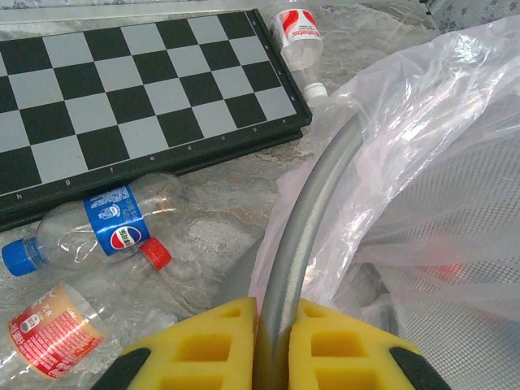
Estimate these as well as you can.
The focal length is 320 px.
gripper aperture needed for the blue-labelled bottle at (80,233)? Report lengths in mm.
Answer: Looks like 56 mm.
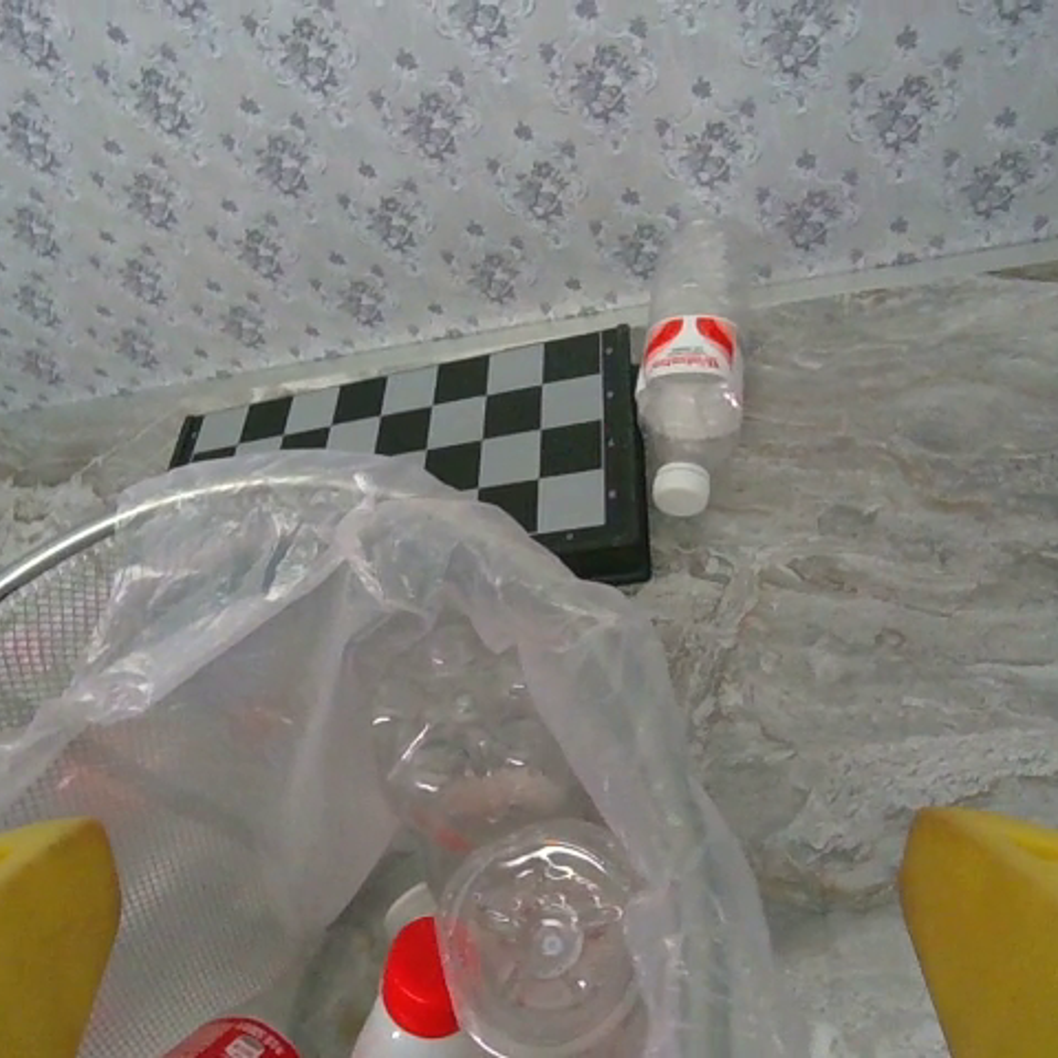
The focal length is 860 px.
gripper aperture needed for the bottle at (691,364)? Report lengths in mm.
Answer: Looks like 59 mm.
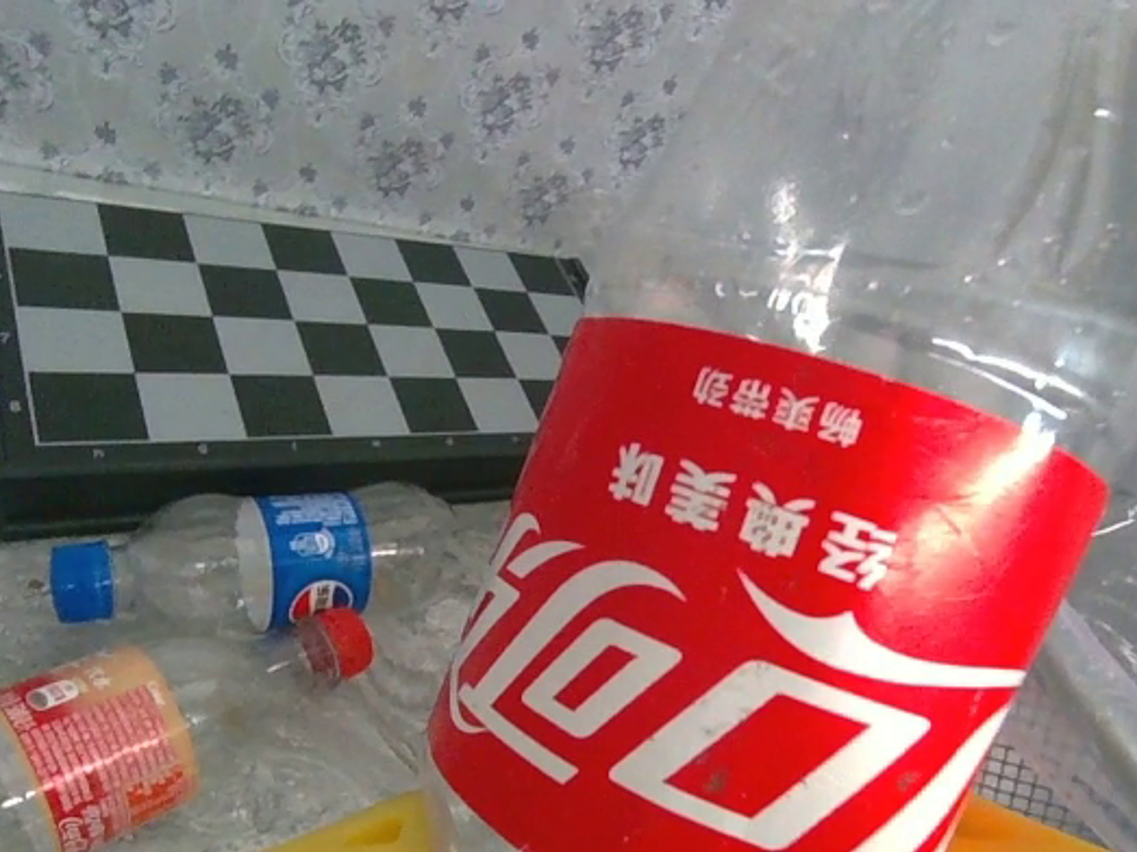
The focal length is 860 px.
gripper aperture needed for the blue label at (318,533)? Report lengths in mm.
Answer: Looks like 40 mm.
